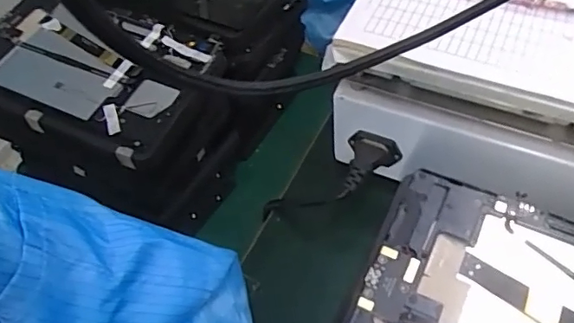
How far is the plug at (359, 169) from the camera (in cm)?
42.1
